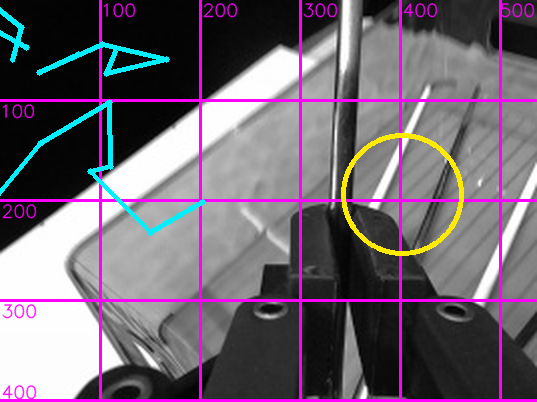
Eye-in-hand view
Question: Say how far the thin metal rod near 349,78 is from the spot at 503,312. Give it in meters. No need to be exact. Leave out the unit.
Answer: 0.16

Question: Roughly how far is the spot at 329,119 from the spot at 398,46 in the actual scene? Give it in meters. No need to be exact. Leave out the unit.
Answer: 0.07

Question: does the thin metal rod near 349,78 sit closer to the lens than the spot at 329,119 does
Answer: Yes

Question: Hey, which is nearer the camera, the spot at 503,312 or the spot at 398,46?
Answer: spot at 503,312

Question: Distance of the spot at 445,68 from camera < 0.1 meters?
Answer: No

